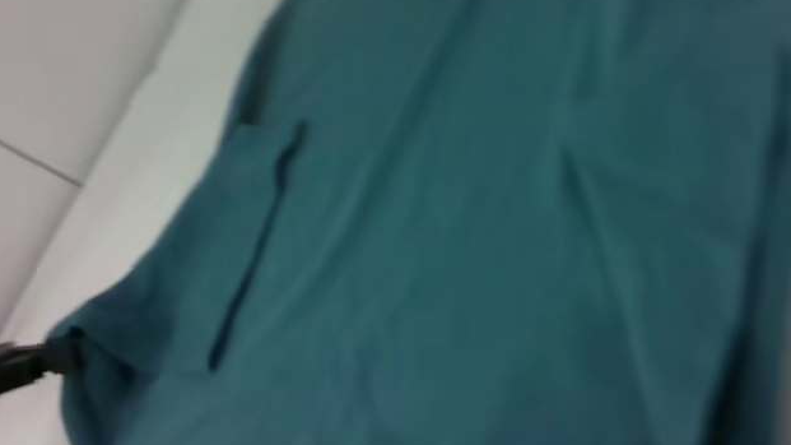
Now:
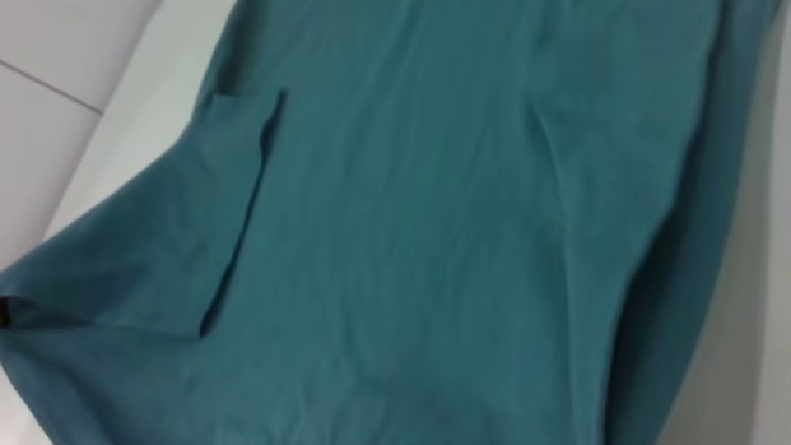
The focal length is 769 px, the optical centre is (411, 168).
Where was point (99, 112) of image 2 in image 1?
[79, 184]
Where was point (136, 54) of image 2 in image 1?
[123, 124]
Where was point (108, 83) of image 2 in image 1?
[91, 153]
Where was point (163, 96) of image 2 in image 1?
[148, 186]
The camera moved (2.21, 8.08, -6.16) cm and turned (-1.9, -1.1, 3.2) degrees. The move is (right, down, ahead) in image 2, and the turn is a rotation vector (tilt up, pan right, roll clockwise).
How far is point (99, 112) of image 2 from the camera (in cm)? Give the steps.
Match in image 1: (79, 184)
Lens distortion: small
Without the rotation = (79, 184) rotated by (1.9, 1.1, -3.2) degrees = (97, 176)
Shift in y = 176 − 112 = 64 px
Pixels from centre = 176 − 168 = 8 px
Depth = (focal length × move down − pixels from centre × move ahead) ÷ shift = (769 × 8.08 − 8 × (-6.16)) ÷ 64 = (6213.52 − (-49.28)) ÷ 64 = 6262.8 ÷ 64 = 97.9 cm
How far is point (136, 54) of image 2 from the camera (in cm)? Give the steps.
Match in image 1: (123, 124)
Lens distortion: small
Without the rotation = (123, 124) rotated by (1.9, 1.1, -3.2) degrees = (136, 114)
Shift in y = 114 − 54 = 60 px
Pixels from centre = 114 − 168 = -54 px
Depth = (focal length × move down − pixels from centre × move ahead) ÷ shift = (769 × 8.08 − (-54) × (-6.16)) ÷ 60 = (6213.52 − 332.64) ÷ 60 = 5880.88 ÷ 60 = 98.0 cm
